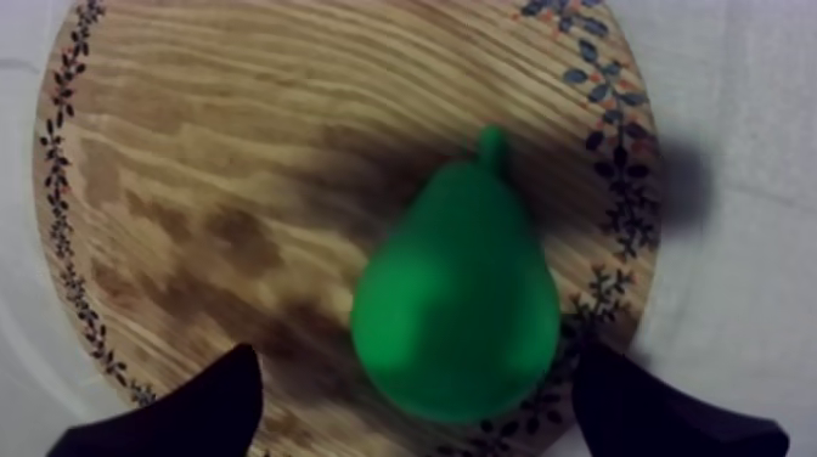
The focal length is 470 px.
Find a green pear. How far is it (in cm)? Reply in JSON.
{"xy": [457, 304], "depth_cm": 13.0}
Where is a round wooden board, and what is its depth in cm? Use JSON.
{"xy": [219, 182], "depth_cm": 20.2}
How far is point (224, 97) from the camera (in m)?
0.191
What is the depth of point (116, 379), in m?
0.243
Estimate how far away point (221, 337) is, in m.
0.223
